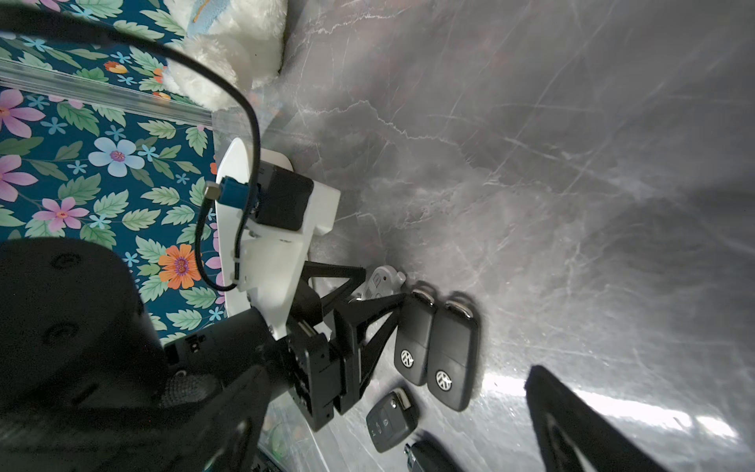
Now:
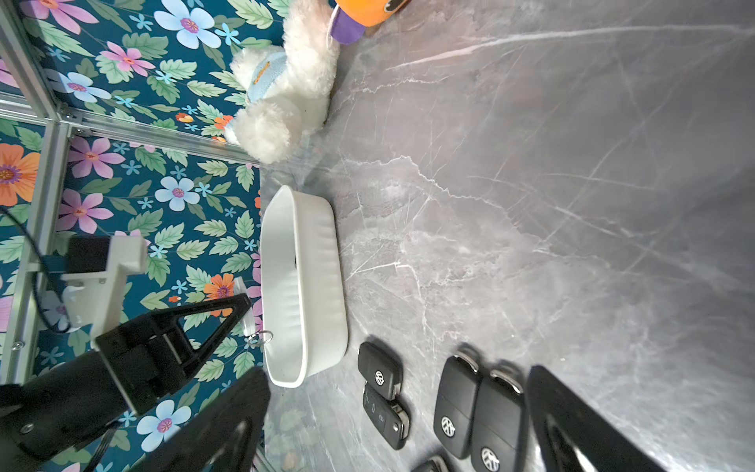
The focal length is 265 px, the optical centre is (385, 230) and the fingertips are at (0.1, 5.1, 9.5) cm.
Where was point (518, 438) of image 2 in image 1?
[468, 357]
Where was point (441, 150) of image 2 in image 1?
[398, 90]
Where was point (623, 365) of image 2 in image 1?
[558, 280]
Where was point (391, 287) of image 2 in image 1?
[353, 237]
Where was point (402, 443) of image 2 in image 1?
[366, 383]
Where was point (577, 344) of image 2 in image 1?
[521, 266]
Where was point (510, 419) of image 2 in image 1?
[461, 341]
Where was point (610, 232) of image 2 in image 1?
[552, 157]
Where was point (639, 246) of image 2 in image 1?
[577, 167]
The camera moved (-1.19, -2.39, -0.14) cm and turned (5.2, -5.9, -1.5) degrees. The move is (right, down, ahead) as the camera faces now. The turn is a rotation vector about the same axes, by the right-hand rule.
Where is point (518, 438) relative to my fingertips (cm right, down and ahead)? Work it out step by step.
Same point in image 1: (468, 357)
Lens distortion: small, but non-square pixels can throw off triangulation
Depth by eye ≈ 16.5 cm
Right of the camera ≈ 8.2 cm
Down from the camera ≈ 12.1 cm
Offset = (right, down, depth) - fingertips = (8.2, 12.1, 16.5) - (0.1, 5.1, 9.5) = (8.1, 7.0, 7.0) cm
Between the fingers? no
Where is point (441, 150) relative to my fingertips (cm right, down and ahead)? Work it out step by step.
Same point in image 1: (398, 90)
Lens distortion: small, but non-square pixels can throw off triangulation
Depth by eye ≈ 23.7 cm
Right of the camera ≈ 5.0 cm
Down from the camera ≈ -6.7 cm
Offset = (right, down, depth) - fingertips = (5.0, -6.7, 23.7) - (0.1, 5.1, 9.5) = (4.9, -11.8, 14.2) cm
Between the fingers? no
